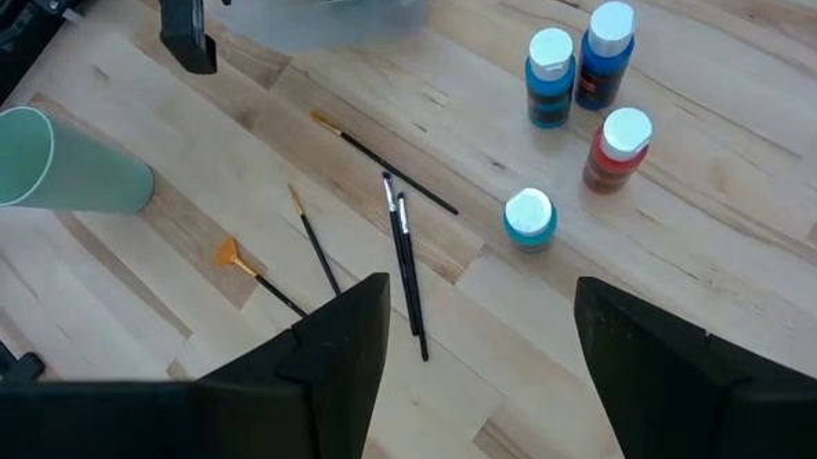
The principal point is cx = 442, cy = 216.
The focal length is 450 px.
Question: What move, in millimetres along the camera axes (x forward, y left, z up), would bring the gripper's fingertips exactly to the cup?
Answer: (248, 315, 54)

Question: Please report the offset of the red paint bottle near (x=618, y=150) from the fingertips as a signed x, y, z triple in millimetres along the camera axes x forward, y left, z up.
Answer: (151, -91, 57)

